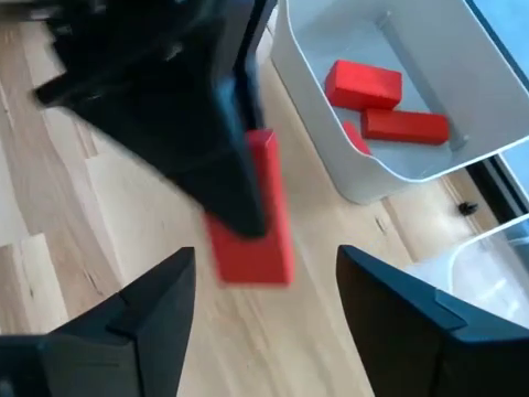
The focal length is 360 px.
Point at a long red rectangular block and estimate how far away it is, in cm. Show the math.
Location: (387, 126)
Edge pixels: (361, 123), (448, 130)
Size in the image = √((448 - 361)² + (130 - 123)²) = 87 px
Real size ≈ 7.9 cm
Depth = focal length × real size / size in the image = 360 × 7.9 / 87 = 32.7 cm
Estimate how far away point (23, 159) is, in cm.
28.4
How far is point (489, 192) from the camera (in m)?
0.320
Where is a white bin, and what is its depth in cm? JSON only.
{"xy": [421, 38], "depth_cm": 32.6}
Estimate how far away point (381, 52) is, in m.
0.358
